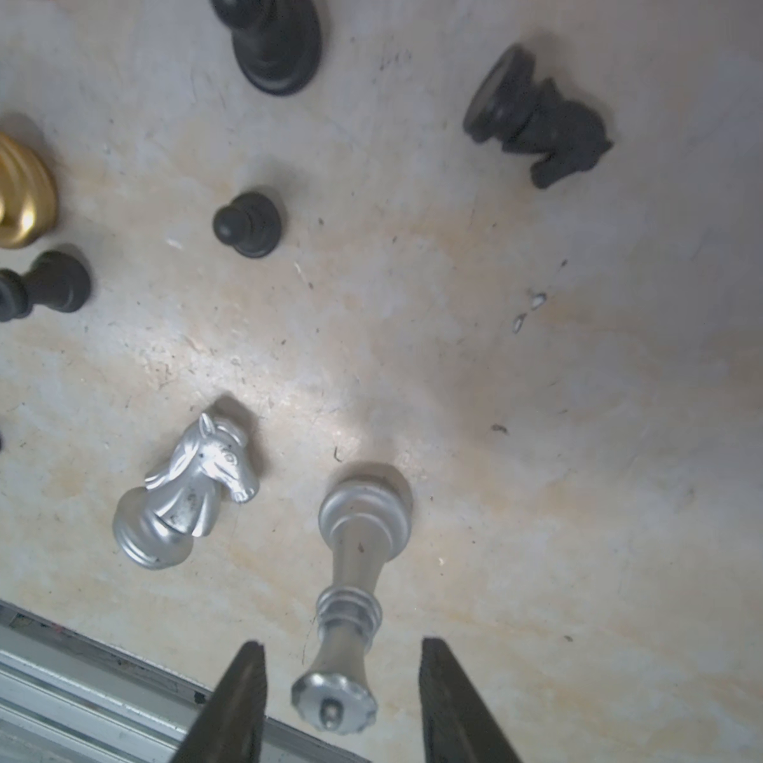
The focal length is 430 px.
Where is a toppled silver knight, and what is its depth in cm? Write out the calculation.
Pixel: (191, 488)
Edges: (131, 557), (246, 434)
Apparent span = sqrt((246 - 131)**2 + (557 - 434)**2) = 168 px
Actual span ~ 5.2 cm
Depth = focal length * actual span / apparent span = 430 * 5.2 / 168 = 13.3 cm
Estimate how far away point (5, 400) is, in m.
0.156
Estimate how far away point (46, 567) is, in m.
0.188
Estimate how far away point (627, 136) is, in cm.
9.8
